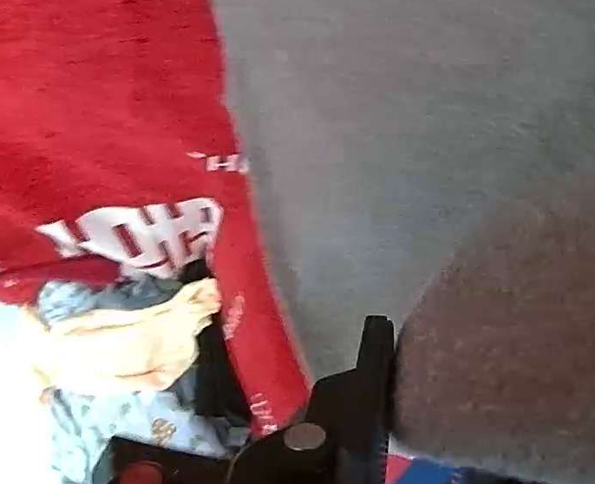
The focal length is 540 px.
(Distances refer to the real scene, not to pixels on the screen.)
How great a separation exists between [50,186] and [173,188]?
16.0cm

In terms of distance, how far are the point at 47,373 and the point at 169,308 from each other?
0.408 metres

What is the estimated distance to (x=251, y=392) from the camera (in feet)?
2.851

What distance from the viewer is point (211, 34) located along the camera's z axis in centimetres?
36.4

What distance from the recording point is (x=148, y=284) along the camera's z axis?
0.947 metres

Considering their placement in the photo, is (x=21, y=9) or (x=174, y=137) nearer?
(x=21, y=9)

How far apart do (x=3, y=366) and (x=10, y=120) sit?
10.051ft

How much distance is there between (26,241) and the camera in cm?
77.6

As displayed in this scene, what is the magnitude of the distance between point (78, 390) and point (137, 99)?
81.3 cm

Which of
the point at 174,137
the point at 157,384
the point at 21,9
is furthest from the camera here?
the point at 157,384

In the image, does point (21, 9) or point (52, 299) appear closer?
point (21, 9)

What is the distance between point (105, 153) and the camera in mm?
541

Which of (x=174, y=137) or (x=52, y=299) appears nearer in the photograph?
(x=174, y=137)

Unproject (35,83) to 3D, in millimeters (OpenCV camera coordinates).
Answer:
(-226, -123, 397)

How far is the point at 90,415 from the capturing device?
102.7 cm

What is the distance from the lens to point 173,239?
0.828m

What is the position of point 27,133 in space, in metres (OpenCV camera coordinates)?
(-0.281, -0.101, 0.489)

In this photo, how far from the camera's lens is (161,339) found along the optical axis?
97.9cm

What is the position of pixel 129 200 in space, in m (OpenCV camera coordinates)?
(-0.221, -0.049, 0.674)

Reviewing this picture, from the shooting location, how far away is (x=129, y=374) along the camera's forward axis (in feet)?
3.232

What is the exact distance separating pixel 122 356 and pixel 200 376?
0.518 ft

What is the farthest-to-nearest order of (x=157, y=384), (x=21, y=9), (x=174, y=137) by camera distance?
(x=157, y=384) > (x=174, y=137) > (x=21, y=9)

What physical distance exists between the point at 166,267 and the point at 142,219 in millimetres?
179
